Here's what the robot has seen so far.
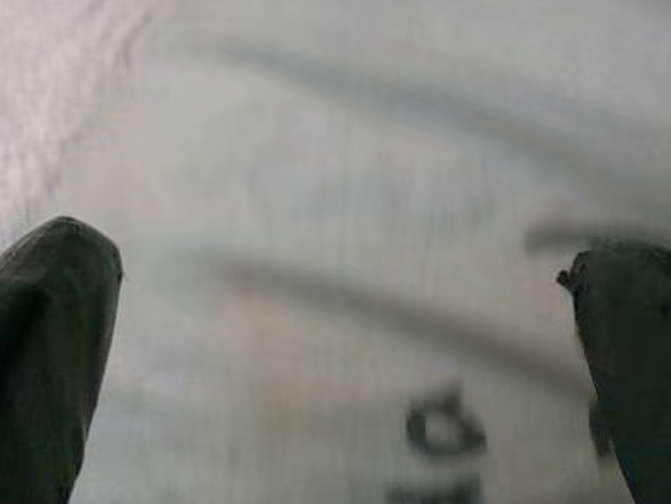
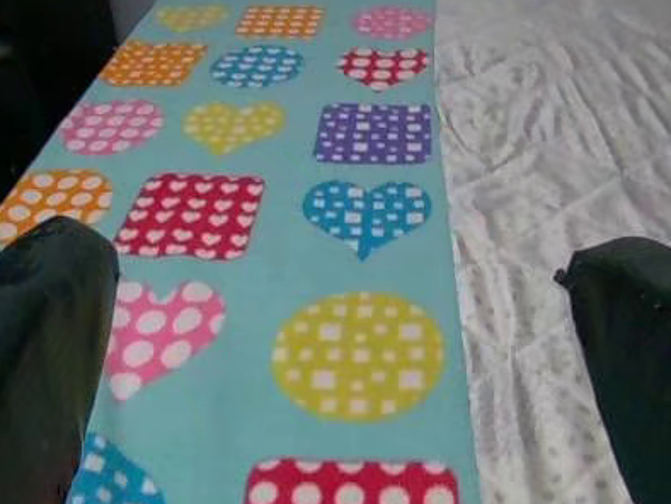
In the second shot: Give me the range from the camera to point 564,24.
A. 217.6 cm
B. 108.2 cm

B

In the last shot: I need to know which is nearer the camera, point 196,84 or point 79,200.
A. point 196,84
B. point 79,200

B

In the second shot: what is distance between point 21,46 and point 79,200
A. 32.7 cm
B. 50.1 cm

B

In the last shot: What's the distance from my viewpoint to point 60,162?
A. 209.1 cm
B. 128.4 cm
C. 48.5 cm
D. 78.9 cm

D

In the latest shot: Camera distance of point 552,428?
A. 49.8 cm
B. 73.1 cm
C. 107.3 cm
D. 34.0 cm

A

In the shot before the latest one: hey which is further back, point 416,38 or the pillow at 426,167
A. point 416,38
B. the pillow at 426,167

A

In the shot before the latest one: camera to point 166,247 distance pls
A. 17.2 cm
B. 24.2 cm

A

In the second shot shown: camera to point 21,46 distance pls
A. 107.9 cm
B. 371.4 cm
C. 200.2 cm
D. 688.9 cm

A

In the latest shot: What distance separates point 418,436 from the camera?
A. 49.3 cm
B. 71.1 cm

A

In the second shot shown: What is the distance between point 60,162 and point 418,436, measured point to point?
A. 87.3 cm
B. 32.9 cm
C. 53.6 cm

C

